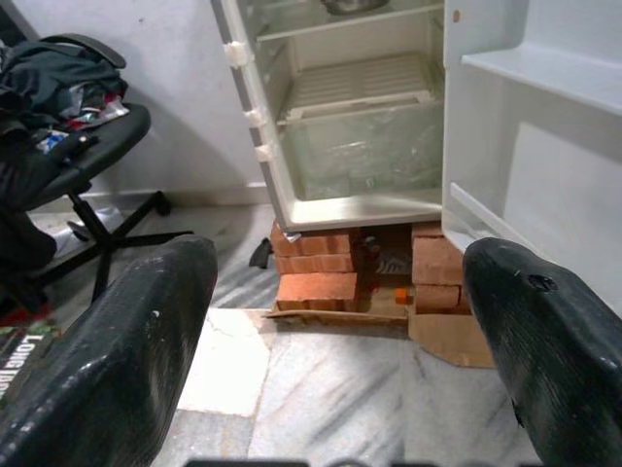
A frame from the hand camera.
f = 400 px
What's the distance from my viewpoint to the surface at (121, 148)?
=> 102.3 cm
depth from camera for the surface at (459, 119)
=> 60.2 cm
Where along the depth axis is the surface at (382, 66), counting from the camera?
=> 93.8 cm
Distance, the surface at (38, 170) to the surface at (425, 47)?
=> 94.6 cm
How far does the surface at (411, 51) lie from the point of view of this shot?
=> 97.0 cm
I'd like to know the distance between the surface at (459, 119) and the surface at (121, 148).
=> 83.4 cm
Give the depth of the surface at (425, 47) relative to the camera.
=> 96.2 cm
